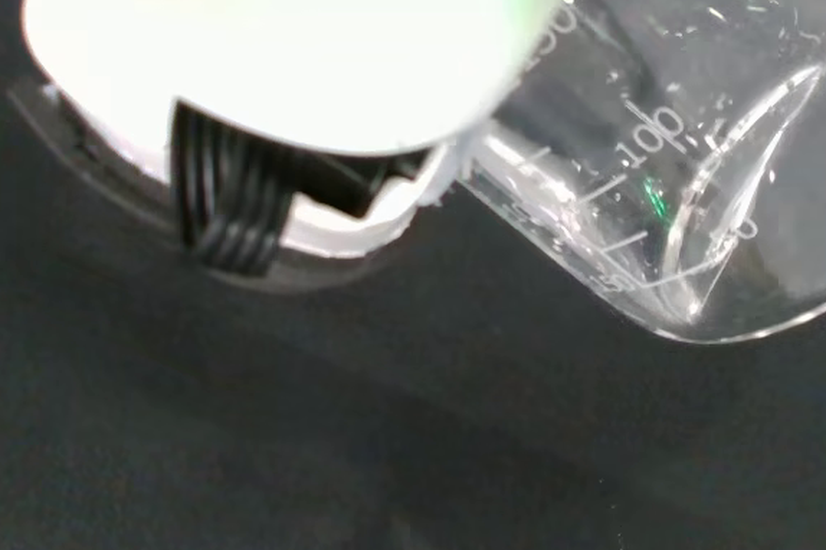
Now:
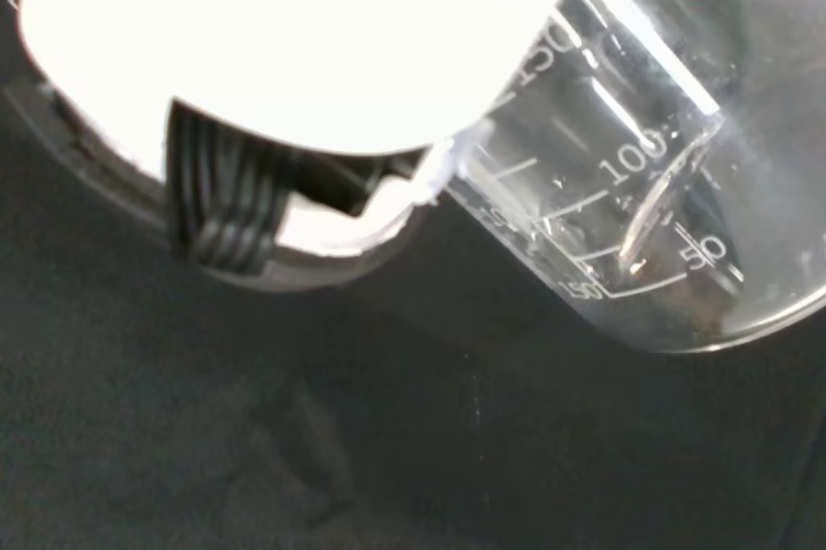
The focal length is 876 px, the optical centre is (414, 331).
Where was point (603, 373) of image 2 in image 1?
[767, 489]
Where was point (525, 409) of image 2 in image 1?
[665, 534]
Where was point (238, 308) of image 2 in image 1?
[307, 418]
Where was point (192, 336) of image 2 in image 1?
[258, 449]
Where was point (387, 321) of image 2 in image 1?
[478, 429]
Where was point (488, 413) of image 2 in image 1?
[616, 539]
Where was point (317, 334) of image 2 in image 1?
[396, 445]
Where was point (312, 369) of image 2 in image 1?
[393, 485]
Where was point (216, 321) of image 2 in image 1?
[284, 433]
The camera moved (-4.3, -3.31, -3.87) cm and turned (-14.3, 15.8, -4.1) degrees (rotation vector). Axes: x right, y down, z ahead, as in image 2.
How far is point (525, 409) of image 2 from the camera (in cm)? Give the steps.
Match in image 1: (665, 534)
Lens distortion: small
Without the rotation = (665, 534) rotated by (14.3, -15.8, 4.1) degrees = (406, 315)
Disparity in x = 406 − 525 = -119 px
Pixels from centre = 406 − 414 = -8 px
Depth = (focal length × move right − pixels from centre × move ahead) ÷ disparity = (876 × (-4.3) − (-8) × (-3.87)) ÷ (-119) = (-3766.8 − 30.96) ÷ (-119) = -3797.76 ÷ (-119) = 31.9 cm
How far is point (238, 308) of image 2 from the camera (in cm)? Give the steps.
Match in image 1: (307, 418)
Lens distortion: small
Without the rotation = (307, 418) rotated by (14.3, -15.8, 4.1) degrees = (45, 177)
Disparity in x = 45 − 238 = -193 px
Pixels from centre = 45 − 414 = -369 px
Depth = (focal length × move right − pixels from centre × move ahead) ÷ disparity = (876 × (-4.3) − (-369) × (-3.87)) ÷ (-193) = (-3766.8 − 1428.03) ÷ (-193) = -5194.83 ÷ (-193) = 26.9 cm
